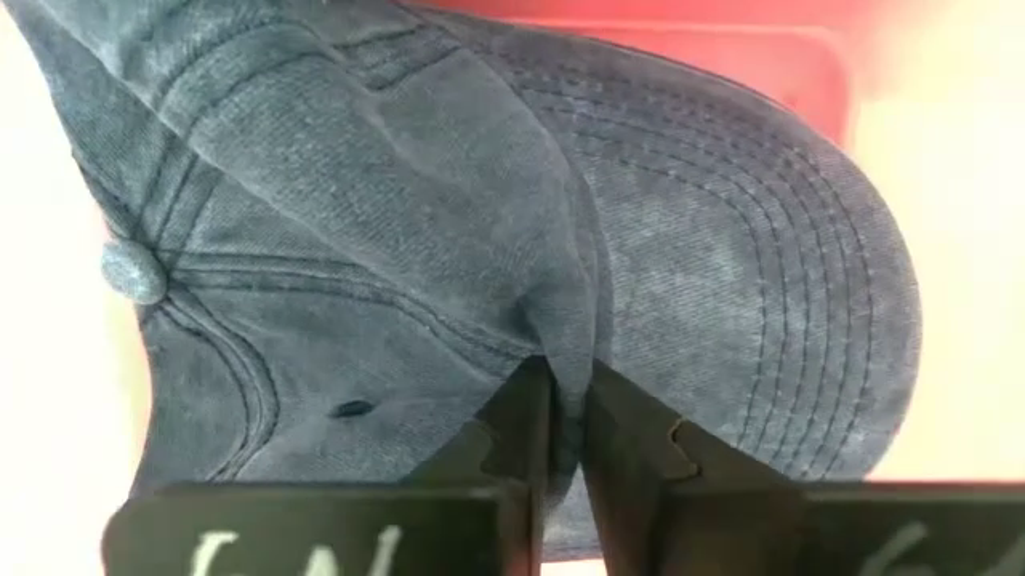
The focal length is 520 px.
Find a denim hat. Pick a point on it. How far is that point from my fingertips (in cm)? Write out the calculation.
Where the fingertips would meet: at (565, 383), depth: about 11.0 cm
Denim hat: at (425, 194), depth: about 10.4 cm
Forward = object depth - fingertip depth = 10.4 - 11.0 = -0.6 cm
Right of the fingertips: about -2.8 cm
Down from the fingertips: about -3.9 cm
Total distance = sqrt(forward^2 + right^2 + down^2) = sqrt((-0.6)^2 + (-2.8)^2 + (-3.9)^2) = 4.8 cm
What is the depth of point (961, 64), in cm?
12.1
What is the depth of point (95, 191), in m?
0.114
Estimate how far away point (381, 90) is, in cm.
10.3
